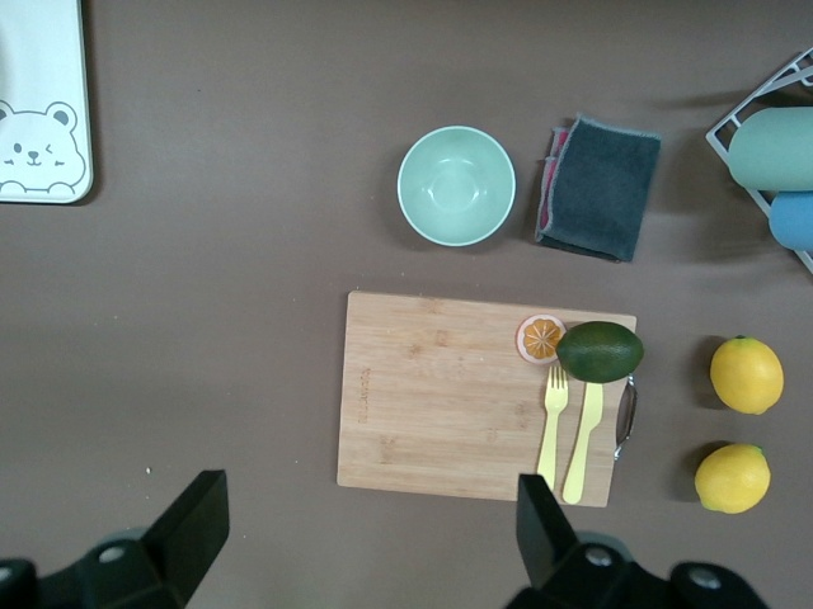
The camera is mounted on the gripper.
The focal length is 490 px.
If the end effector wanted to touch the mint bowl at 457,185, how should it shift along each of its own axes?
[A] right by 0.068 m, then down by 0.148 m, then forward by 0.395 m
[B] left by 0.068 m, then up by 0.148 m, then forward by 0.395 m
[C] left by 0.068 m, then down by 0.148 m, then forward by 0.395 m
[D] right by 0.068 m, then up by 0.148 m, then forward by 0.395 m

[D]

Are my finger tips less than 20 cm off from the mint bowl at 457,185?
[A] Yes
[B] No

[B]

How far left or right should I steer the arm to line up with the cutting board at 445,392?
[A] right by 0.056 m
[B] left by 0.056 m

[A]

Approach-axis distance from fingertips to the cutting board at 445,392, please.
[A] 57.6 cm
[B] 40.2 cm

[B]

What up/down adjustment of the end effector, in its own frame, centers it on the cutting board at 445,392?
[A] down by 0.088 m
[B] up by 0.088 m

[A]

